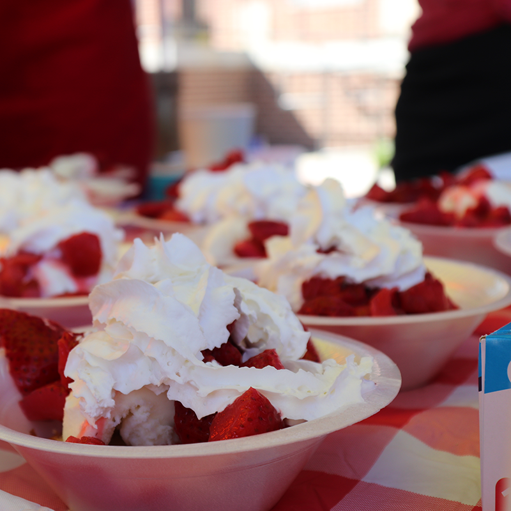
The strawberry piece seen at (29, 348) — how wide is it in reality (centimetres)?
Around 2.4 cm.
Tell me how far into the scene the strawberry piece seen at (29, 348) sits, measured from the camera. I need it in centimetres.
Around 41.3 cm.
Which lies at the greater depth: the rim of paper bowl seen at (193, 449) or the white paper bowl seen at (30, 306)?
The white paper bowl.
